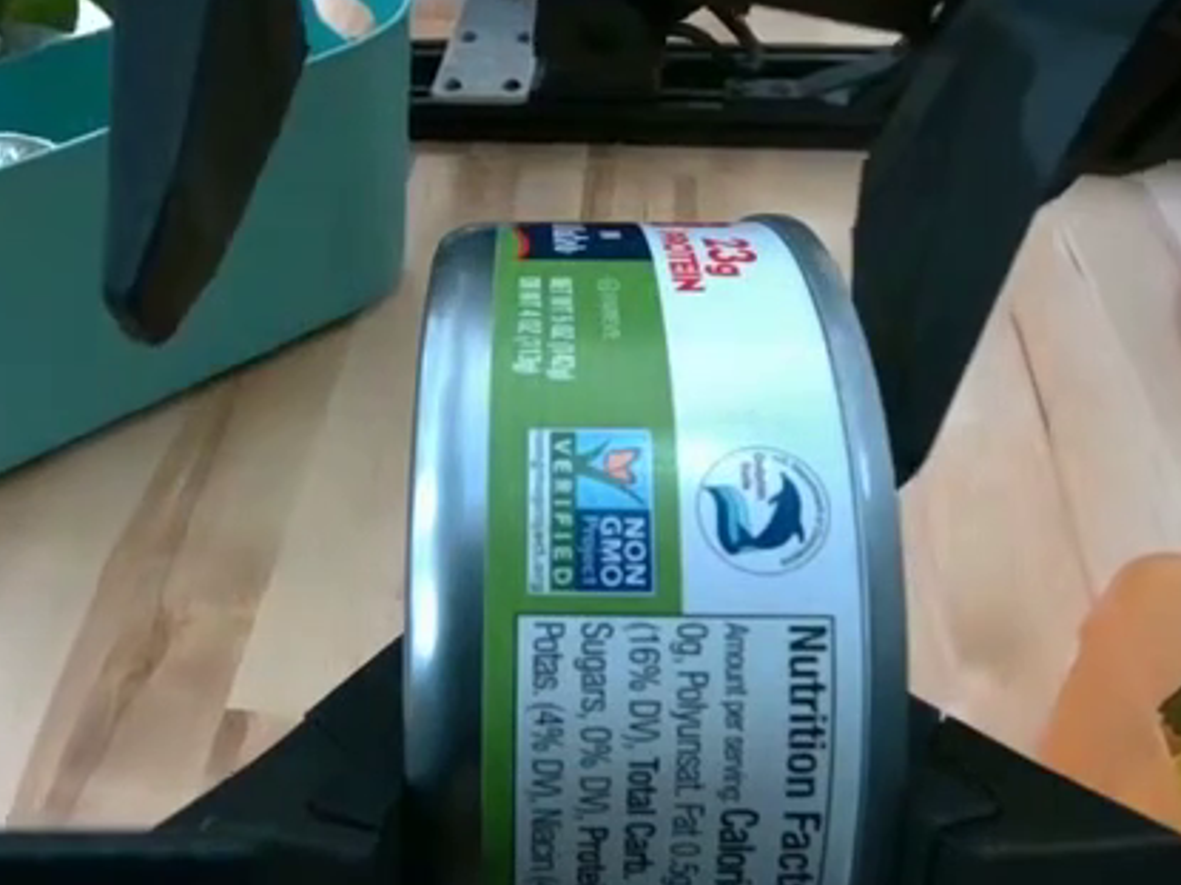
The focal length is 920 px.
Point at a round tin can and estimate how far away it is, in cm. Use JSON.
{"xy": [655, 590], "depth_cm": 6.1}
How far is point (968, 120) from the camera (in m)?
0.100
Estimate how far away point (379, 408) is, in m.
0.357
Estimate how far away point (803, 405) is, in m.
0.066
